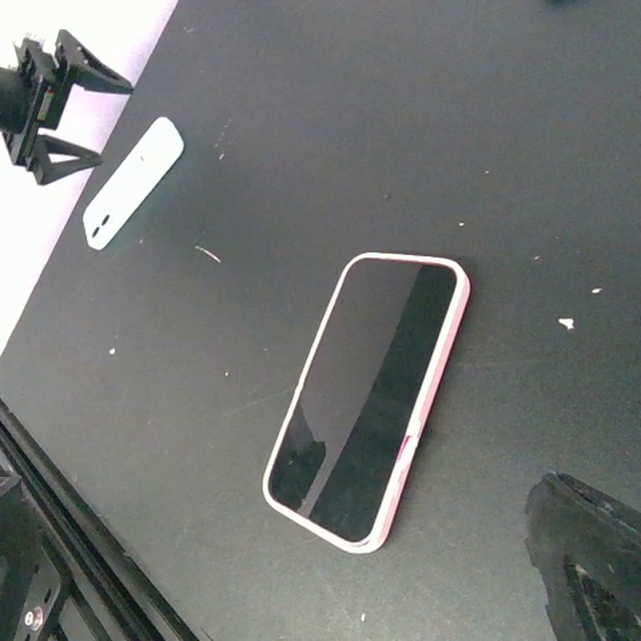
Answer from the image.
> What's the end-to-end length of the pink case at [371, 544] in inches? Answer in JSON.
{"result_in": 6.0}
